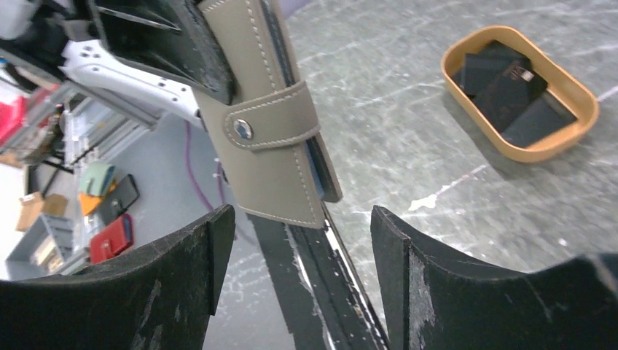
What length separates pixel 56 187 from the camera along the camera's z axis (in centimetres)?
242.5

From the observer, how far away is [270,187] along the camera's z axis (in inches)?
5.90

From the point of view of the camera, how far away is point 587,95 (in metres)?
0.344

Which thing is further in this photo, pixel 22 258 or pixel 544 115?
pixel 22 258

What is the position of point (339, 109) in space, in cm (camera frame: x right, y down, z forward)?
(4.2, -10.9, 53.8)

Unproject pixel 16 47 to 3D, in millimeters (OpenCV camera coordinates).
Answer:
(-376, -159, 395)

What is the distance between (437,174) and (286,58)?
1.158 ft

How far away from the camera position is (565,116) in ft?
1.238

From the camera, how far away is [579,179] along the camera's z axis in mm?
353

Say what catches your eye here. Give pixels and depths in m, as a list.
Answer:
- orange oval tray [461,53]: 0.441 m
- card holder [264,138]: 0.136 m

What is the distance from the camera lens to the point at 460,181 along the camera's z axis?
0.410 metres

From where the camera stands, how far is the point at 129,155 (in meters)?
0.761

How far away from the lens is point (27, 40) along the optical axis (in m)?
0.397

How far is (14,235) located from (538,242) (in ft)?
10.186

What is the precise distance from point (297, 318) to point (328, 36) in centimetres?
50.1

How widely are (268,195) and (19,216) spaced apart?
3.133 metres

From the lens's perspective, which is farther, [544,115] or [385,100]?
[385,100]

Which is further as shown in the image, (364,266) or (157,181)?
(157,181)
